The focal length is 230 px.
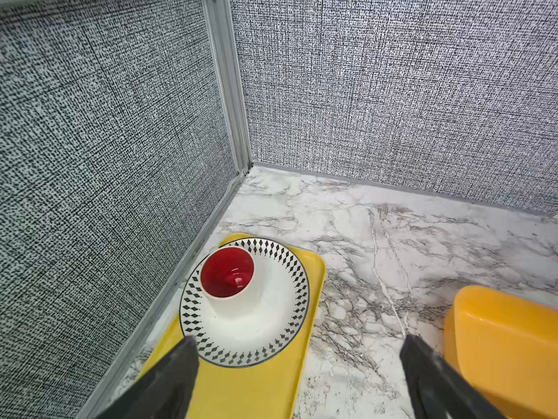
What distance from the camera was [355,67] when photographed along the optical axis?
487 mm

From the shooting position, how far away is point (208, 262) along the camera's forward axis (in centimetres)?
35.4

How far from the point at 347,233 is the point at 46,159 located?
46.1cm

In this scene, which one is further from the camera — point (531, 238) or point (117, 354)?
point (531, 238)

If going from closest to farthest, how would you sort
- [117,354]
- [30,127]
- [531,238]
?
[30,127] < [117,354] < [531,238]

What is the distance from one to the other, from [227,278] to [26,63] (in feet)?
1.055

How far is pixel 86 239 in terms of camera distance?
13.03 inches

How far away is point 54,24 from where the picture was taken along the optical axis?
267mm

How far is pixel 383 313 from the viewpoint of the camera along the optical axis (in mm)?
375

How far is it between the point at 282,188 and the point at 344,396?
1.331 feet

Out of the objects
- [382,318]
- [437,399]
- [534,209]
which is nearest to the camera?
[437,399]

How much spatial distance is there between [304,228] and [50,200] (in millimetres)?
383

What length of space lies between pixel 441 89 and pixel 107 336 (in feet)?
2.433

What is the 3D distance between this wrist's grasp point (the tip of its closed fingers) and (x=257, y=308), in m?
0.306

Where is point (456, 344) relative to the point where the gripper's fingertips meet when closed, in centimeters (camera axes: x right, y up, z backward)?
(22.5, -11.3, -19.2)

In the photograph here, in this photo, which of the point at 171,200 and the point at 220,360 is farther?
the point at 171,200

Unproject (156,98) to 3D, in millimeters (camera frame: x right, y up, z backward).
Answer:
(-197, 168, -399)

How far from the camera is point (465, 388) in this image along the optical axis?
0.187 ft

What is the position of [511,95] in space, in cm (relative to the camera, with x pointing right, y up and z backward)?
(47.2, 21.6, -44.2)

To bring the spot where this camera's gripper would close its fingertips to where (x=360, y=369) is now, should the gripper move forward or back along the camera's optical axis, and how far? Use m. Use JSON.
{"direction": "forward", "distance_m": 0.232}

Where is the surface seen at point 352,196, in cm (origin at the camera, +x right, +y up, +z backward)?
(18.0, 2.8, -55.4)

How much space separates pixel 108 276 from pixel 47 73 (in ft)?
0.814

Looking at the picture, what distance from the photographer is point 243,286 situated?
1.281 ft

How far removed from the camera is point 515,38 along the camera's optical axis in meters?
0.394

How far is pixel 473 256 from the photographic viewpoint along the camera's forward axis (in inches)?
17.02

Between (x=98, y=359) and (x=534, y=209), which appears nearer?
(x=98, y=359)

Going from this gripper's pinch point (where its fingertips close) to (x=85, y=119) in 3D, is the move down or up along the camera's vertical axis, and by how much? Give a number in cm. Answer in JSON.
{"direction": "up", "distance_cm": 15.4}
